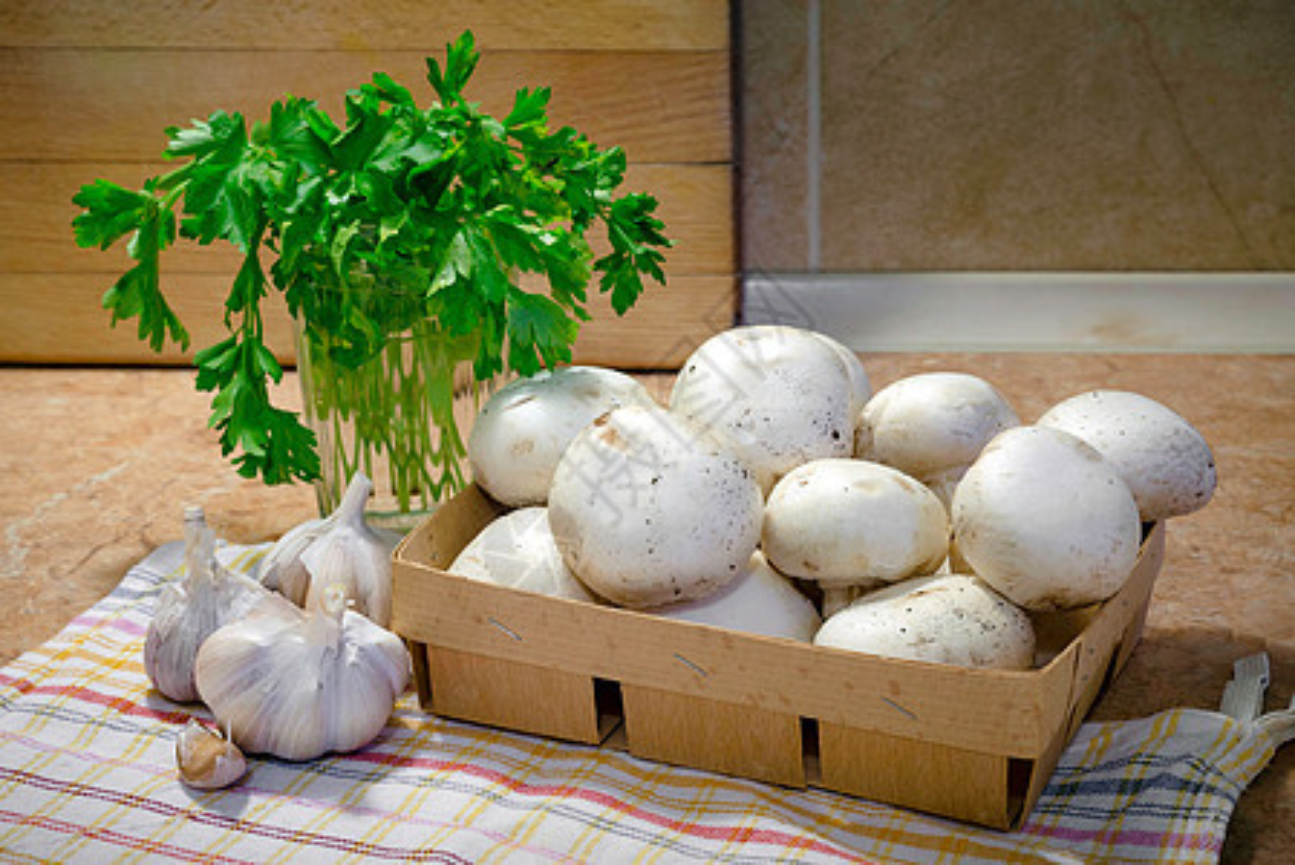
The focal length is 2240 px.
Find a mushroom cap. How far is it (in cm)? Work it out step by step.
Pixel: (653, 508)
Endpoints: (555, 474), (754, 546)
Size in the image = √((754 − 555)² + (546 − 474)²) = 212 px
Physical size ≈ 6.4 cm
Depth = focal length × physical size ÷ size in the image = 2240 × 6.4 ÷ 212 = 67.6 cm
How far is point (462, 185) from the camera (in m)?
0.74
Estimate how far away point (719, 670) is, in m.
0.67
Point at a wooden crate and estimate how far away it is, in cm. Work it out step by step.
Pixel: (757, 684)
Endpoints: (393, 627), (1074, 730)
Size in the image = √((1074 − 393)² + (730 − 627)²) = 689 px
Physical size ≈ 20.7 cm
Depth = focal length × physical size ÷ size in the image = 2240 × 20.7 ÷ 689 = 67.3 cm
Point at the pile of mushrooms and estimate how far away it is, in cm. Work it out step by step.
Pixel: (829, 500)
Endpoints: (477, 477), (1198, 506)
Size in the image = √((1198 − 477)² + (506 − 477)²) = 722 px
Physical size ≈ 22.1 cm
Depth = focal length × physical size ÷ size in the image = 2240 × 22.1 ÷ 722 = 68.6 cm
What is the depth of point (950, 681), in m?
0.63
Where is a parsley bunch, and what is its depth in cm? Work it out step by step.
Pixel: (379, 240)
Endpoints: (108, 292), (656, 206)
Size in the image = √((656 − 108)² + (292 − 206)²) = 555 px
Physical size ≈ 18.6 cm
Depth = focal length × physical size ÷ size in the image = 2240 × 18.6 ÷ 555 = 75.1 cm
